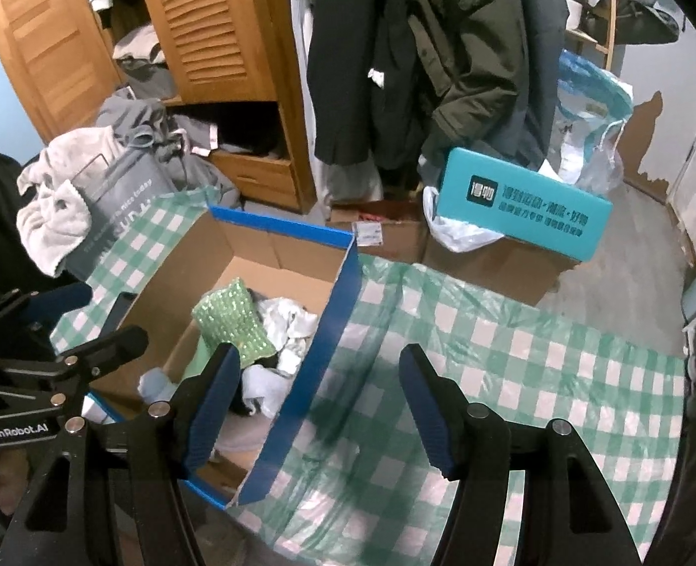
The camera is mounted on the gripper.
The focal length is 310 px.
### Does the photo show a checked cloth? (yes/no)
yes

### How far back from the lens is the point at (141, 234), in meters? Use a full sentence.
Seen from the camera, the point at (141, 234) lies at a depth of 0.524 m.

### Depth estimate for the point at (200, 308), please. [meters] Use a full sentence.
The z-distance from the camera to the point at (200, 308) is 0.345 m.

